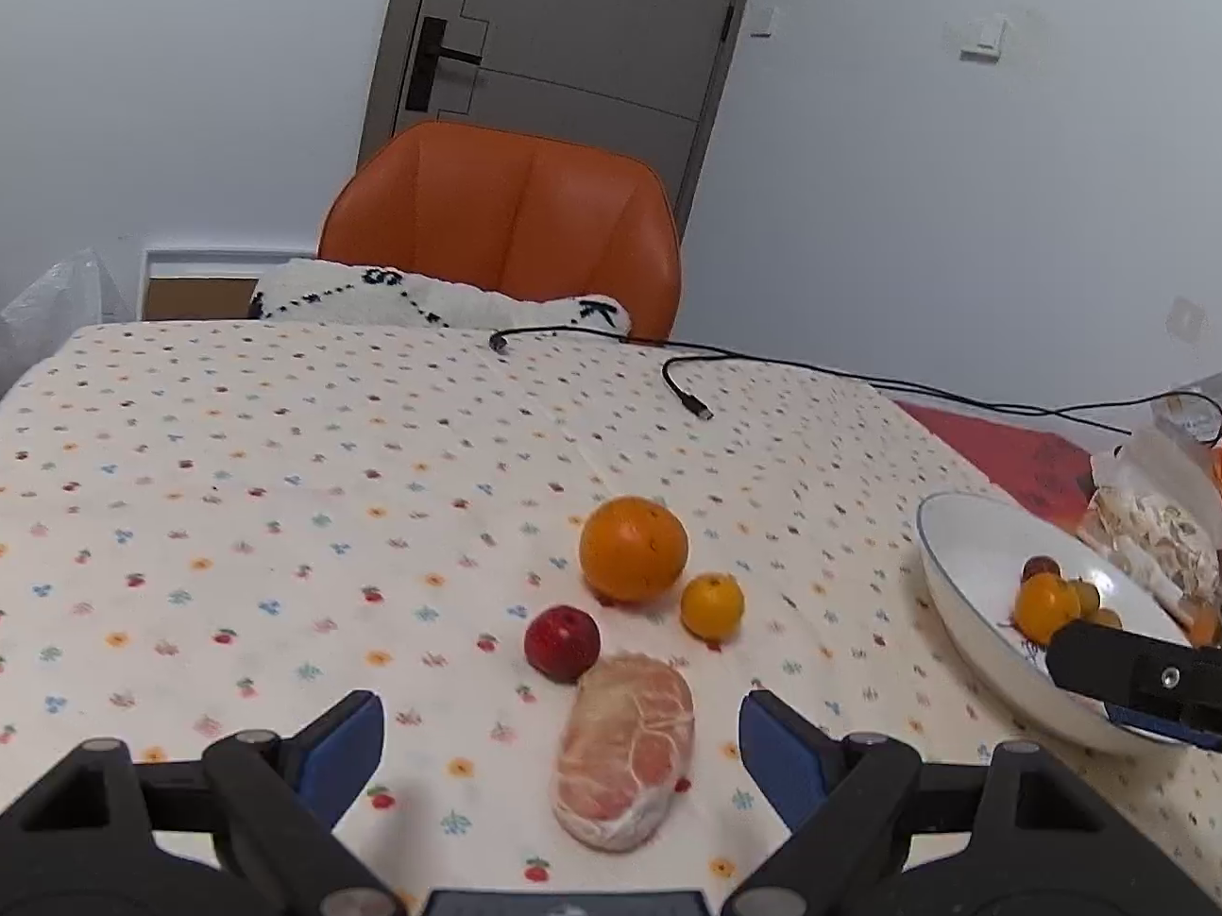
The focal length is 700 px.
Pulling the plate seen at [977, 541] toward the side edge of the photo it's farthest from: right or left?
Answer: Left.
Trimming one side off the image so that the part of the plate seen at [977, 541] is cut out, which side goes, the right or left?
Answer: Right.
